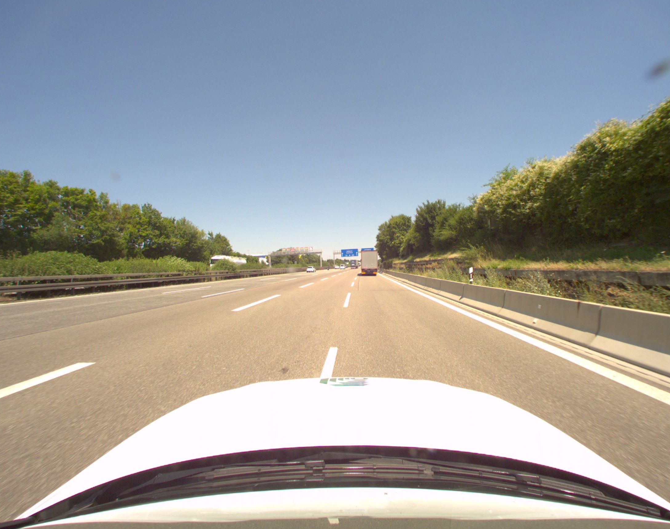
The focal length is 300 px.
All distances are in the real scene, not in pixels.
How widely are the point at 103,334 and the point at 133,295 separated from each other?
11.9 m

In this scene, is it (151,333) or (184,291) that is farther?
(184,291)

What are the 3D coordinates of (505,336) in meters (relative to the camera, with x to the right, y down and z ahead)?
(3.74, 1.55, 6.46)

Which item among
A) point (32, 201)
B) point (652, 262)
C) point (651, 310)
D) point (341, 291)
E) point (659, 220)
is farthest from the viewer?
point (32, 201)

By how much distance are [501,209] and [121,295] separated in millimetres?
20992

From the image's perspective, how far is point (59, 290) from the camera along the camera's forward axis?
18498 mm

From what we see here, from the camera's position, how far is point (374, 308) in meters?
11.0

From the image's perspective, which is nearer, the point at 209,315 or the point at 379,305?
the point at 209,315

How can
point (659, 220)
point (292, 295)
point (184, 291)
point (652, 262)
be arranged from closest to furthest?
1. point (652, 262)
2. point (659, 220)
3. point (292, 295)
4. point (184, 291)

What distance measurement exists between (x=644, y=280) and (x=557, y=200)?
598 cm

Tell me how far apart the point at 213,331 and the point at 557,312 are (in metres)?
8.01

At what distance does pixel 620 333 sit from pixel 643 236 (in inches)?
192

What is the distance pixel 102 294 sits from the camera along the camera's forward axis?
60.7 ft

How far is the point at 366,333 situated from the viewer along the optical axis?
22.8 feet

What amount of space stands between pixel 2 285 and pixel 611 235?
84.8 ft

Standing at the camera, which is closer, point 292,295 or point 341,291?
point 292,295

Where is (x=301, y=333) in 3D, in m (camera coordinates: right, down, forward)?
(-0.79, 1.61, 7.08)

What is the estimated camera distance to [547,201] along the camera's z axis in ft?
36.9

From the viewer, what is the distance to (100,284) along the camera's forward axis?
1902cm

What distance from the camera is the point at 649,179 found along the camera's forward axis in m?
7.74

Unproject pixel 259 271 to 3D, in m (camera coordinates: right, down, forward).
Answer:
(-12.41, 1.14, 49.33)

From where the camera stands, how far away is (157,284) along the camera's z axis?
2677cm

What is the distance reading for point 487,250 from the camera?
1553 centimetres
